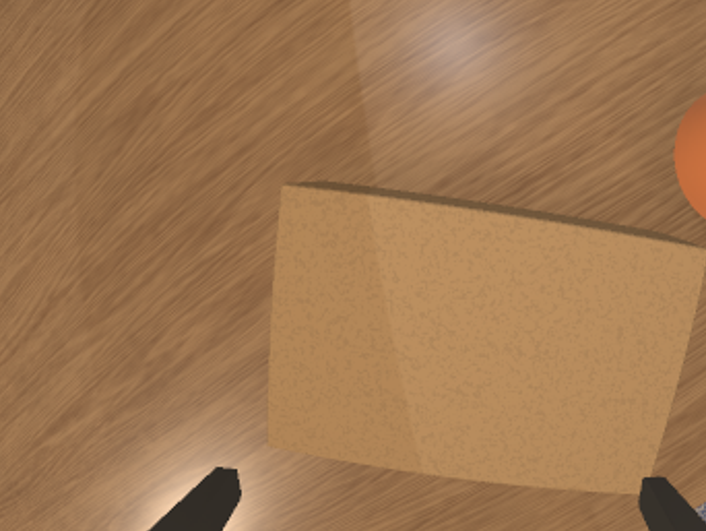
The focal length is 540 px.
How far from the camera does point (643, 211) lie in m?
0.285

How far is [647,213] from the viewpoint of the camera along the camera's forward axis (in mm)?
285

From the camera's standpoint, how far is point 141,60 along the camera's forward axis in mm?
335

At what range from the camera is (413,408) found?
9.98 inches

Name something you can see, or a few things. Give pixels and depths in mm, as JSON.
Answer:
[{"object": "box", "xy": [475, 337], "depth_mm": 241}]

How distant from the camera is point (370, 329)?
0.824 feet

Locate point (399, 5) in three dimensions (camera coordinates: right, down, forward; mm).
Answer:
(22, -153, 296)

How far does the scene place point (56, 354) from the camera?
0.389m

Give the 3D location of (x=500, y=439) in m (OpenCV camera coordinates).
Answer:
(0.070, 0.084, 0.247)

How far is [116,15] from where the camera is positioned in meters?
0.334

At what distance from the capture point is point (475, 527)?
34.1 cm
